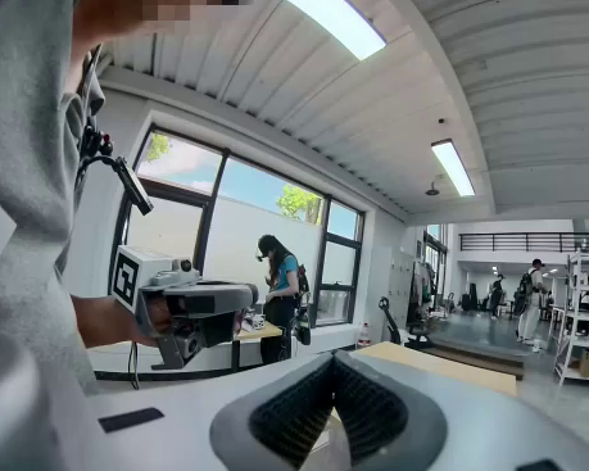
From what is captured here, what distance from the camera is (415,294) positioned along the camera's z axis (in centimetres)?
353.2

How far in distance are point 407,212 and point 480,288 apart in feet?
10.967

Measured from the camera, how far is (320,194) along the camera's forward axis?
3.081 metres

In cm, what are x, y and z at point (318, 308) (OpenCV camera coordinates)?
(37.1, 118.3, 299.1)

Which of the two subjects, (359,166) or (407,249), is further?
(407,249)

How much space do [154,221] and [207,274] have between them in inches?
31.58

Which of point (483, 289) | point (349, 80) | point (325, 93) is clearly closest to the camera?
point (349, 80)

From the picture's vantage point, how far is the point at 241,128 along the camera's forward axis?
2075 millimetres

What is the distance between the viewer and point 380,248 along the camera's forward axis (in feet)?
10.125

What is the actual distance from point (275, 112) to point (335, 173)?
1.177m

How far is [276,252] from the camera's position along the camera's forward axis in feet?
6.351

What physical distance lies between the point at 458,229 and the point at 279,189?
5105 mm

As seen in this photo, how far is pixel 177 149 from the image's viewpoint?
209.1 cm

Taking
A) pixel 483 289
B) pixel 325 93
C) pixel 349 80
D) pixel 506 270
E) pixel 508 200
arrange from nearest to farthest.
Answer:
pixel 349 80
pixel 325 93
pixel 508 200
pixel 506 270
pixel 483 289

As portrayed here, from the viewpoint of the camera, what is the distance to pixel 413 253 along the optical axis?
4.057 m

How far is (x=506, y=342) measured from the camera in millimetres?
1957

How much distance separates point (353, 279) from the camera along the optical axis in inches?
132.59

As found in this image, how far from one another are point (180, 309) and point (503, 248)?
19.746 ft

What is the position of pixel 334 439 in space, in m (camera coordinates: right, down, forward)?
(0.075, 0.520, 0.336)

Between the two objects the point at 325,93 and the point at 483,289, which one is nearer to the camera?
the point at 325,93

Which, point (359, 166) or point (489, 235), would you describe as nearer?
point (359, 166)

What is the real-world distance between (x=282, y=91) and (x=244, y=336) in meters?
2.173

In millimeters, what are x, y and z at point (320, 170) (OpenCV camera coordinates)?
(332, -906, 2632)
